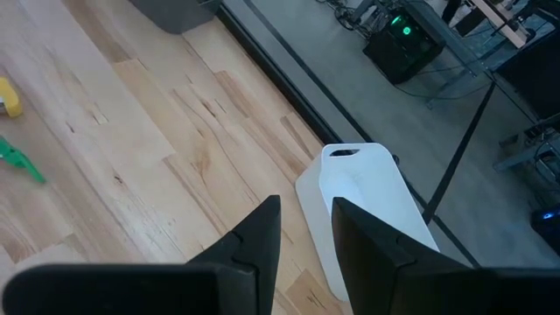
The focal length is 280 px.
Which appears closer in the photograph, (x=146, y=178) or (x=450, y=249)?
(x=146, y=178)

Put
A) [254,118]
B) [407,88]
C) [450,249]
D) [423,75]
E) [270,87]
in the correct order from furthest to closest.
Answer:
[423,75], [407,88], [450,249], [270,87], [254,118]

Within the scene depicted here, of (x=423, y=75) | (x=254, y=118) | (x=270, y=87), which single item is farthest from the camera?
(x=423, y=75)

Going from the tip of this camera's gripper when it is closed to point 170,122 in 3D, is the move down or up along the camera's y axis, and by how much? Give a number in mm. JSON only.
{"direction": "up", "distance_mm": 66}

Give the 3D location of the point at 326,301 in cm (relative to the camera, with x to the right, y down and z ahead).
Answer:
(5.8, 18.0, 35.6)

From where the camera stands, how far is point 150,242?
29.4 centimetres

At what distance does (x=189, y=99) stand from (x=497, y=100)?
4.656 meters

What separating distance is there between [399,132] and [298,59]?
0.992 metres

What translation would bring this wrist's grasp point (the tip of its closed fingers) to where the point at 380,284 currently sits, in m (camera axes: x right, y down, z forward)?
(0.013, 0.011, -0.042)

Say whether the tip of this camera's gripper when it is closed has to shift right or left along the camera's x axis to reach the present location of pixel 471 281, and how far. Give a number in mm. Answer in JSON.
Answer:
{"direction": "right", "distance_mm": 16}

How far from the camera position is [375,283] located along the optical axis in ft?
0.227

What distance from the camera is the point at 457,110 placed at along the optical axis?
307.2 cm

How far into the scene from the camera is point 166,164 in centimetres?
34.3

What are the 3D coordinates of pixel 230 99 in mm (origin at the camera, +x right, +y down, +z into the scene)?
(-77, -91, 443)

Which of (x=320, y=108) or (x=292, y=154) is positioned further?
(x=320, y=108)

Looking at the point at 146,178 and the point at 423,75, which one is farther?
the point at 423,75

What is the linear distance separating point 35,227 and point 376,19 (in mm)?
3233

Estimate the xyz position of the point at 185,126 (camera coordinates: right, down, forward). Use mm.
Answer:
(-126, -42, 381)

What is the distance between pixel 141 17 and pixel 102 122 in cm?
20.7

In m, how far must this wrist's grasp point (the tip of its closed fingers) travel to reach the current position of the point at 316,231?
0.280

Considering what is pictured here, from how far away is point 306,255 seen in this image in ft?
1.226

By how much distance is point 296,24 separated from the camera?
7.844 ft

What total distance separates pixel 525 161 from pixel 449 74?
117.2 cm

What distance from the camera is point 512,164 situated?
272.1 centimetres

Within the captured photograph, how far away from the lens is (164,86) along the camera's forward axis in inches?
15.55

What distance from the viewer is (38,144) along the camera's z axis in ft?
0.942

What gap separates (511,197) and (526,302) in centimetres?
342.5
